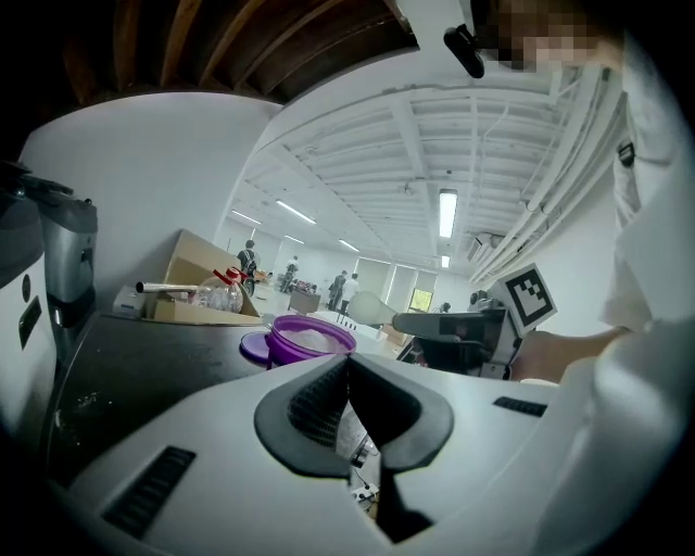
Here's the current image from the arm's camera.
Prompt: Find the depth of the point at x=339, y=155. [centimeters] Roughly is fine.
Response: 189 centimeters

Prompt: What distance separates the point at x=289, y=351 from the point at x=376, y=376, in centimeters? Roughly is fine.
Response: 19 centimeters

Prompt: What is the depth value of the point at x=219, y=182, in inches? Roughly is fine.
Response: 40 inches

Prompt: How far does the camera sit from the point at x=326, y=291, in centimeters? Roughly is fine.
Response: 451 centimeters

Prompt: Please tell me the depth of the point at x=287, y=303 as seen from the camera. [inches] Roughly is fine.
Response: 170 inches

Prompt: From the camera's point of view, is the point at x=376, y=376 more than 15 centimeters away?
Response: No

